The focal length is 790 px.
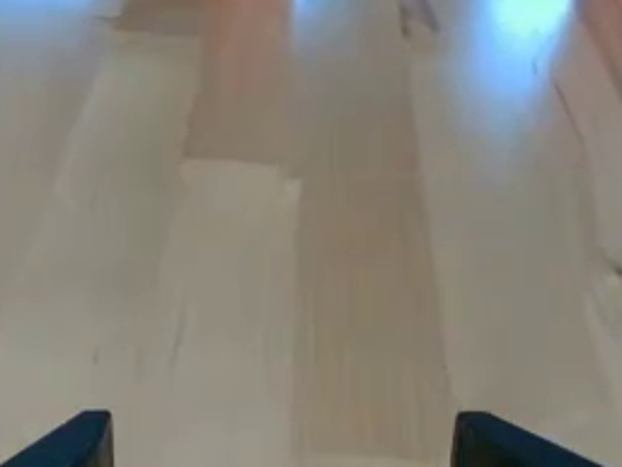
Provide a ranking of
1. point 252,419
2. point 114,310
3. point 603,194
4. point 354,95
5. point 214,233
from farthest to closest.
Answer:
point 354,95
point 603,194
point 214,233
point 114,310
point 252,419

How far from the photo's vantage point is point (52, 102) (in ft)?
1.09

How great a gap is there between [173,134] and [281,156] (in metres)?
0.05

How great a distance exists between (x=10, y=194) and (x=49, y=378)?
0.09m

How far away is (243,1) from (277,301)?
21.5cm

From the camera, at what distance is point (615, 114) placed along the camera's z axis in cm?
36.5

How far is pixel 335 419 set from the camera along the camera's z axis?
22.3 centimetres

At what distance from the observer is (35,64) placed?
1.157ft

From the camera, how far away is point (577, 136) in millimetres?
348

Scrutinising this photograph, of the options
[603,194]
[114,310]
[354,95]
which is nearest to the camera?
[114,310]

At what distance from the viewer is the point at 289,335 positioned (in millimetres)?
246

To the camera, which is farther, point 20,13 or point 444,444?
point 20,13

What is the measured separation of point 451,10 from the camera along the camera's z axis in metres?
0.43

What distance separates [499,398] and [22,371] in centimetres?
14.2

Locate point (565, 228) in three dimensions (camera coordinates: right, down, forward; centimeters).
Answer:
(9.1, -0.1, 30.1)

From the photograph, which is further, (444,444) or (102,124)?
(102,124)

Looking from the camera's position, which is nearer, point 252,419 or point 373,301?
point 252,419

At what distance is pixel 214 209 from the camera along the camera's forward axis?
0.947ft

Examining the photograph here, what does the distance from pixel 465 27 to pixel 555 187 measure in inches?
5.05

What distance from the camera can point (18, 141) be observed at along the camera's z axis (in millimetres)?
308

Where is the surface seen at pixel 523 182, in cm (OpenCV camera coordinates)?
(8.1, -1.9, 31.9)

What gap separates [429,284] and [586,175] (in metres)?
0.10

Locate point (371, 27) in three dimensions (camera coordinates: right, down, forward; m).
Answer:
(0.028, -0.101, 0.404)
